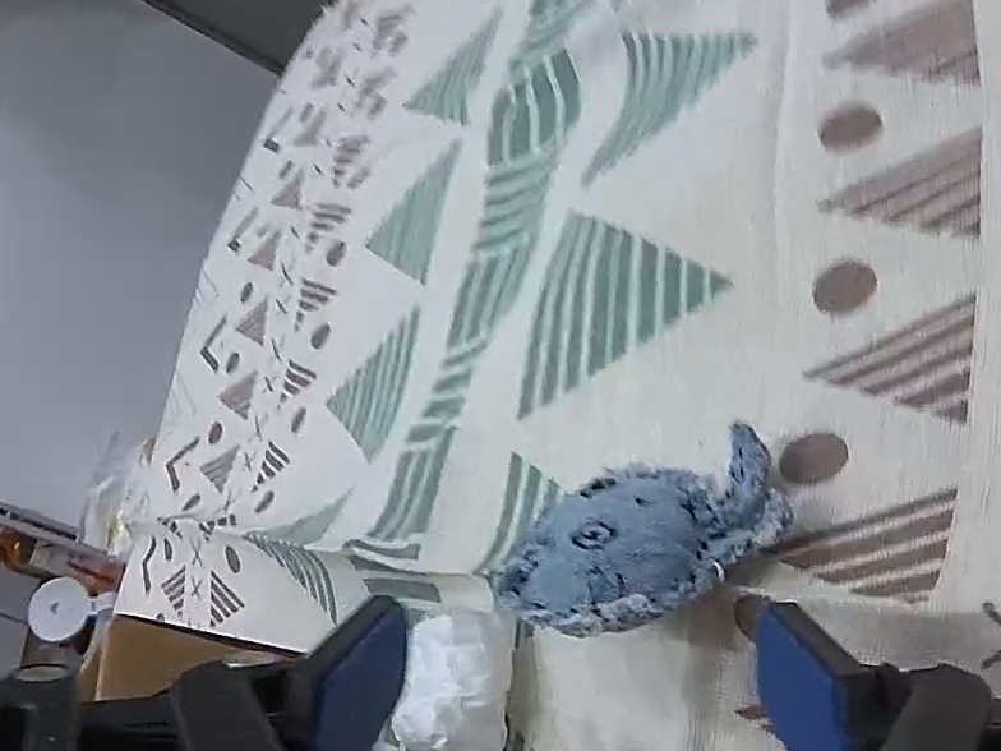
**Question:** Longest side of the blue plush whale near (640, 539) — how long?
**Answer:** Approx. 0.066 meters

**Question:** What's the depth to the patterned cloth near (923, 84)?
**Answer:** Approx. 0.229 meters

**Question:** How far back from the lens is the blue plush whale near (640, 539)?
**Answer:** Approx. 0.202 meters

